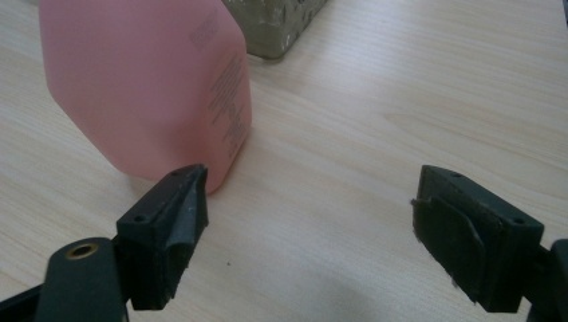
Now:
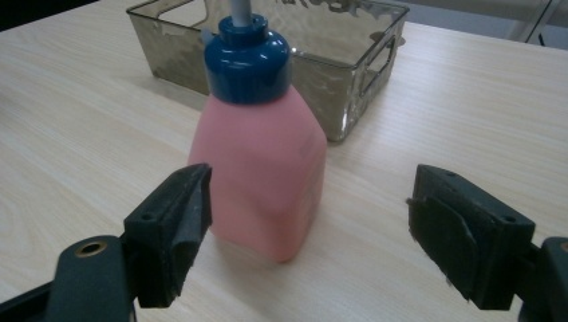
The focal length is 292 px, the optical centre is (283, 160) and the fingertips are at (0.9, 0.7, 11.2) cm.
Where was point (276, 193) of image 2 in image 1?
[167, 101]
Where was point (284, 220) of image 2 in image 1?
[186, 137]
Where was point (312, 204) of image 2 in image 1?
[235, 124]
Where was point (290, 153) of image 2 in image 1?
[176, 41]
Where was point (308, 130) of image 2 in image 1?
[205, 11]
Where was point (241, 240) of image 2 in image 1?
[151, 173]
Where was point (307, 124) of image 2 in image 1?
[203, 3]
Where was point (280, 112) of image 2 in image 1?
out of view
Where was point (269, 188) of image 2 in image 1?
[155, 93]
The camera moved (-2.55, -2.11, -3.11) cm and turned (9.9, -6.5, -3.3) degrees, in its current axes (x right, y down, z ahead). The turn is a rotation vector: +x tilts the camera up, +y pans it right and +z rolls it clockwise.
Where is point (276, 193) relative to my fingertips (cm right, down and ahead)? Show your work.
In image 1: (167, 101)
Lens distortion: small
Without the rotation = (167, 101) rotated by (-9.9, 6.5, 3.3) degrees = (208, 148)
Parallax in x = 208 - 276 = -68 px
Pixels from centre = 208 - 283 = -75 px
Depth = (focal length · move right - pixels from centre · move ahead) / parallax = (292 · (-2.55) - (-75) · (-3.11)) / (-68) = (-744.6 - 233.25) / (-68) = -977.85 / (-68) = 14.4 cm
Right of the camera = (x - centre x) · depth / focal length = (276 - 283) · 14.4 / 292 = -0.3 cm
Down from the camera = (y - centre y) · depth / focal length = (193 - 160) · 14.4 / 292 = 1.6 cm
From the fingertips = (right, down, depth) - fingertips = (-0.3, 1.6, 14.4) - (0.9, 0.7, 11.2) = (-1.2, 0.9, 3.2) cm
If I closed now, would that point be between the fingertips? no
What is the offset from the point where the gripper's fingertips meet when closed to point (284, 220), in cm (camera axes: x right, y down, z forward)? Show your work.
In image 1: (186, 137)
Lens distortion: small
Without the rotation = (186, 137) rotated by (-9.9, 6.5, 3.3) degrees = (222, 183)
Parallax in x = 222 - 284 = -62 px
Pixels from centre = 222 - 283 = -61 px
Depth = (focal length · move right - pixels from centre · move ahead) / parallax = (292 · (-2.55) - (-61) · (-3.11)) / (-62) = (-744.6 - 189.71) / (-62) = -934.31 / (-62) = 15.1 cm
Right of the camera = (x - centre x) · depth / focal length = (284 - 283) · 15.1 / 292 = 0.1 cm
Down from the camera = (y - centre y) · depth / focal length = (220 - 160) · 15.1 / 292 = 3.1 cm
From the fingertips = (right, down, depth) - fingertips = (0.1, 3.1, 15.1) - (0.9, 0.7, 11.2) = (-0.8, 2.4, 3.9) cm
If I closed now, would that point be between the fingertips? no
